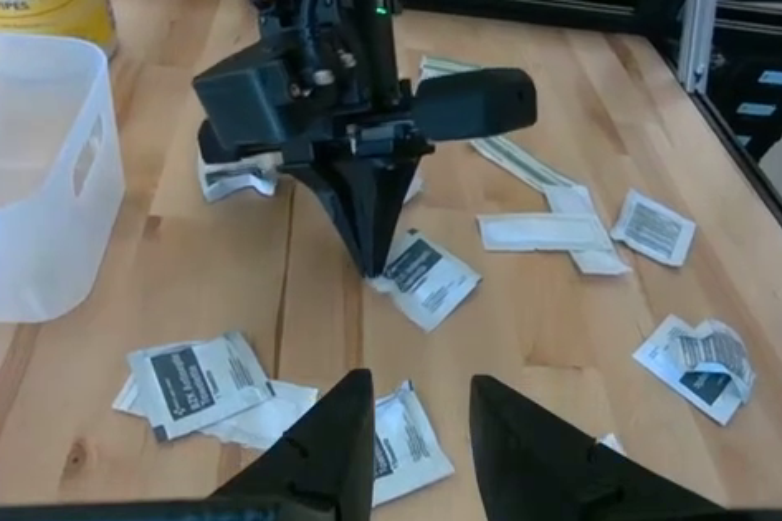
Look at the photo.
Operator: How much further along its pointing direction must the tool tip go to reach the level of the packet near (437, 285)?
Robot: 8.2in
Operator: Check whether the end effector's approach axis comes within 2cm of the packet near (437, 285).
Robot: Nope
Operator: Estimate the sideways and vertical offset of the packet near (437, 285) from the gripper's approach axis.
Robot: 0.9in right, 1.7in down
